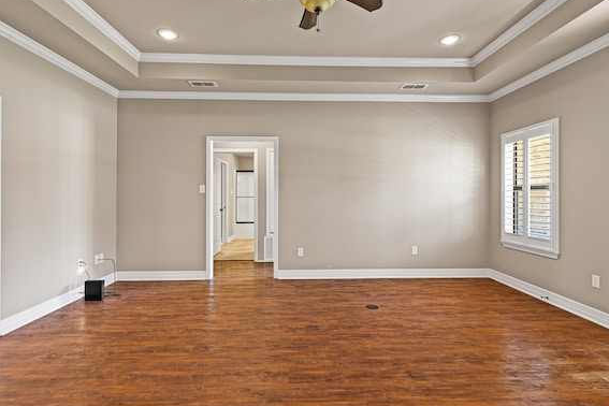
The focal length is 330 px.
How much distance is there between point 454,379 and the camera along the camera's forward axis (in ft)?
7.44

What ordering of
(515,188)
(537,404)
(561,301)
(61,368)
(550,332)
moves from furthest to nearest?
(515,188)
(561,301)
(550,332)
(61,368)
(537,404)

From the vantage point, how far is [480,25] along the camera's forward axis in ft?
11.0

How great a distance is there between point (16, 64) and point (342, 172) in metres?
3.78

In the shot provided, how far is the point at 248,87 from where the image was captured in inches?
176

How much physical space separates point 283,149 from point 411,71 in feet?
6.65

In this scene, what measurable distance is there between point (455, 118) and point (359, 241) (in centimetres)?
233

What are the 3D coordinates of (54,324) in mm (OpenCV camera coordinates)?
(-2399, 1167, 3240)

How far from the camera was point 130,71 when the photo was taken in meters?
3.94

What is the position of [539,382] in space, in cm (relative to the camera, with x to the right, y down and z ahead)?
(156, 119, 222)

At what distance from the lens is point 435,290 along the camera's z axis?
14.3 feet

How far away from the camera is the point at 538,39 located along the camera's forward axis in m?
3.13

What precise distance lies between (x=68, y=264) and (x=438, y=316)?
13.5 ft

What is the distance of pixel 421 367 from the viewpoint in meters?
2.43

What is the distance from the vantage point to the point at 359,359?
2543mm

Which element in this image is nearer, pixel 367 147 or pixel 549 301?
pixel 549 301

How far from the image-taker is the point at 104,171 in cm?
450

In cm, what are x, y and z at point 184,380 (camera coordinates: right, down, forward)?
(-81, 119, 227)

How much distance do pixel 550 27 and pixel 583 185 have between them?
5.23 ft

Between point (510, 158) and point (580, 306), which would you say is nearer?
point (580, 306)

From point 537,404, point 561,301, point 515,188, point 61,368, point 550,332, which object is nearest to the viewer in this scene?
point 537,404

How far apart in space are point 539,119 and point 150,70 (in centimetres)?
477

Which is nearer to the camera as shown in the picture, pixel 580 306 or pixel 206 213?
pixel 580 306
